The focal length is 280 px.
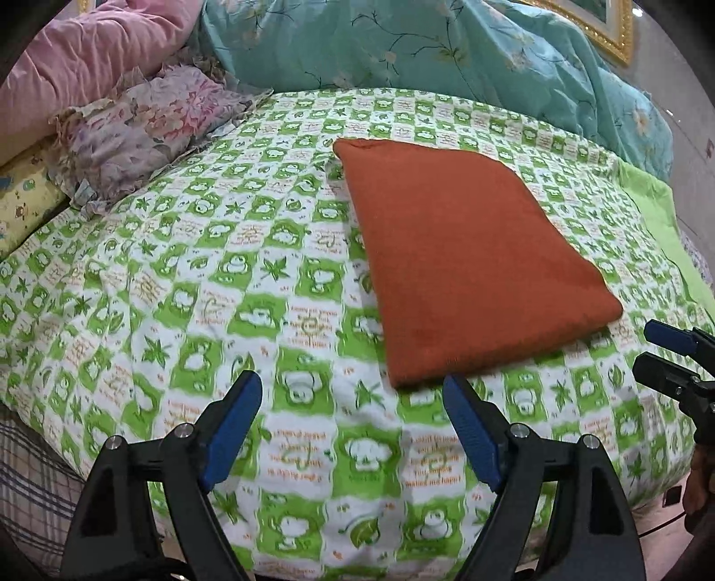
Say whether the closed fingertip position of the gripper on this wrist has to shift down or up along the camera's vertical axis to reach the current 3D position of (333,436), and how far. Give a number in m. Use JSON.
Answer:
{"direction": "down", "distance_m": 0.045}

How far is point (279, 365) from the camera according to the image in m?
0.174

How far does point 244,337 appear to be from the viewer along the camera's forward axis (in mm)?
187

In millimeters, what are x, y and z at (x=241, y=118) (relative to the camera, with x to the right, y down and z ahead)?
(-220, -365, 431)

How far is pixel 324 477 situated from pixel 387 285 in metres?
0.132

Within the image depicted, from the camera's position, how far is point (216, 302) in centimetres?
20.4

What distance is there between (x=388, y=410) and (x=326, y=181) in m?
0.280

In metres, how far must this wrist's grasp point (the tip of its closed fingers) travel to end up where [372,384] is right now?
0.051

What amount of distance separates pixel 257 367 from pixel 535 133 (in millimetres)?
668

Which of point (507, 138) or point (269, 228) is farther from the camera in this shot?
point (507, 138)

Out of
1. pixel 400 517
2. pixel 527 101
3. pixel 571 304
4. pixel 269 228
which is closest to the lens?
pixel 400 517

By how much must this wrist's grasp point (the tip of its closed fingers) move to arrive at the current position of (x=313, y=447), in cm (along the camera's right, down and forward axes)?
(-2.3, 5.1, 1.4)

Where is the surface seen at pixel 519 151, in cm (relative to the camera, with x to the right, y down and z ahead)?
(33.6, -30.1, 42.2)

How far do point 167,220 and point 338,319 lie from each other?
251 mm

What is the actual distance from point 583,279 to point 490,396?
0.167 meters

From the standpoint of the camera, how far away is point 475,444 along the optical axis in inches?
3.11

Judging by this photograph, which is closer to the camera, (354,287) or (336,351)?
(336,351)

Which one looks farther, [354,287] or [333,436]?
[354,287]

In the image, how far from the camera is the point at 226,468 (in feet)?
0.230

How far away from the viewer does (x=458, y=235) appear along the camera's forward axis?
219 mm

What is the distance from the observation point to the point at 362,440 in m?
0.149

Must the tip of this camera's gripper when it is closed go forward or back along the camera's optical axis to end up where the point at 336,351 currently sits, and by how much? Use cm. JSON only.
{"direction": "forward", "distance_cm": 5.6}

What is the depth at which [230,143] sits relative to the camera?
40.7cm

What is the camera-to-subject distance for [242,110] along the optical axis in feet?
1.448

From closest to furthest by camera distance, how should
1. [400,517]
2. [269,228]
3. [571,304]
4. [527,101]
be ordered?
[400,517], [571,304], [269,228], [527,101]

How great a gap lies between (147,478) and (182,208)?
327mm

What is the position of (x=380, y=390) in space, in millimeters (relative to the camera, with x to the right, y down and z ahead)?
(19, 58, 173)
